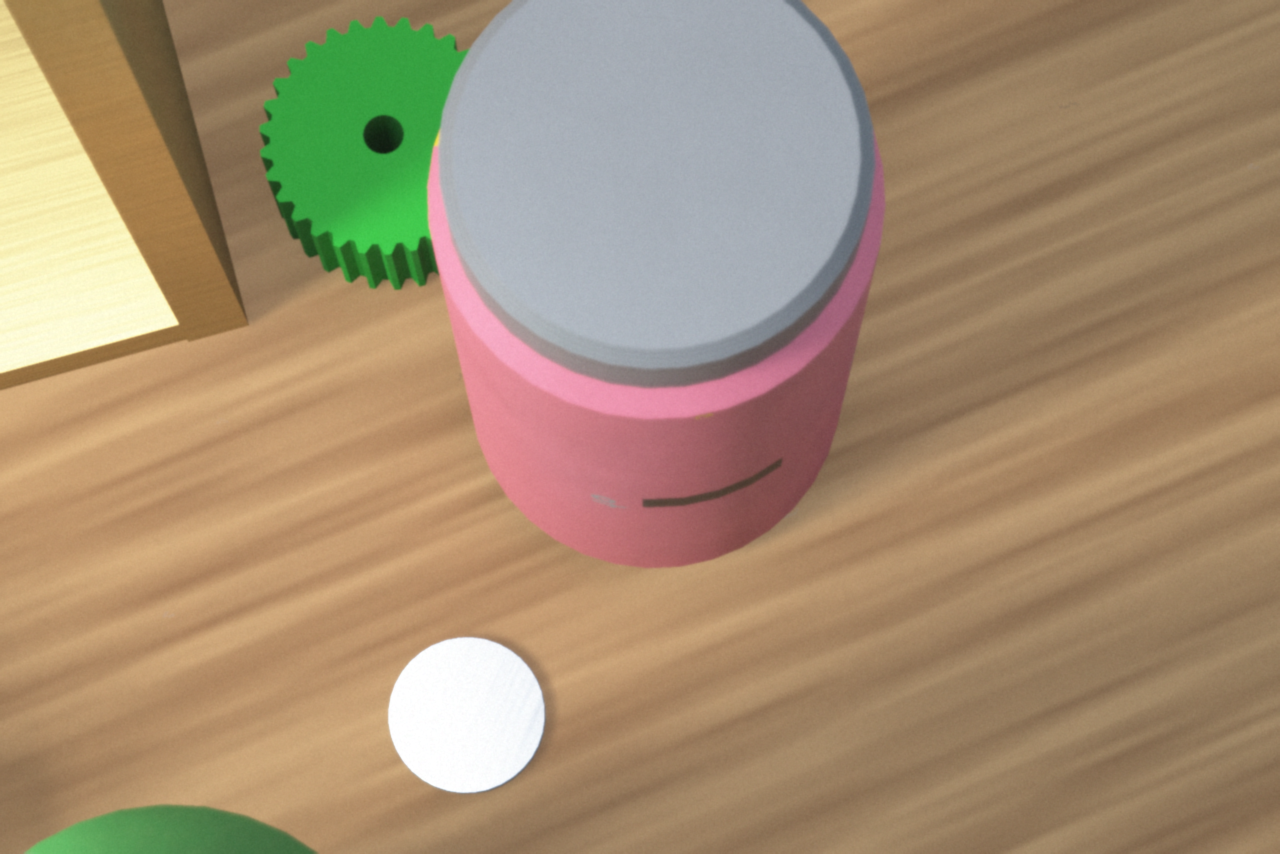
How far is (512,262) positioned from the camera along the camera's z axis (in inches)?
17.17

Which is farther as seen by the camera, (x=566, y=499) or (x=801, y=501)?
(x=801, y=501)

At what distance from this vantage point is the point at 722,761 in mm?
558

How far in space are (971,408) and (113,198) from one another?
15.5 centimetres

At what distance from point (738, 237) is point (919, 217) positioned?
146mm

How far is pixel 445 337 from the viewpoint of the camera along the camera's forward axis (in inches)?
22.59

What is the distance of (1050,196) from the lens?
579 mm

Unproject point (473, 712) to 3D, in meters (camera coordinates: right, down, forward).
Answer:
(-0.027, 0.046, 0.558)

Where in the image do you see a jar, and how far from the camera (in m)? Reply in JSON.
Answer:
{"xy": [656, 263], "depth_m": 0.436}

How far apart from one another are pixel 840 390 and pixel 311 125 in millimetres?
105

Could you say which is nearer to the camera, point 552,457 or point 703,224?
point 703,224

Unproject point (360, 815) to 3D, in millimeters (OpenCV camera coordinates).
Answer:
(-45, 62, 557)

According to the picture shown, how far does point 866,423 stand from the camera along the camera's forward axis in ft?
1.871

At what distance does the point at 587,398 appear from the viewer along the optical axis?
45.2 cm

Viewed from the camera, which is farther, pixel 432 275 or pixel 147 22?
pixel 432 275

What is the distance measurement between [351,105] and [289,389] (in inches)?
1.92

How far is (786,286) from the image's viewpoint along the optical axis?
435mm

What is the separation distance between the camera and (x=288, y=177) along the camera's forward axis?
0.557 m

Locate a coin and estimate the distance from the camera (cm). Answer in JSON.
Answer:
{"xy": [467, 715], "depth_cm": 55.8}
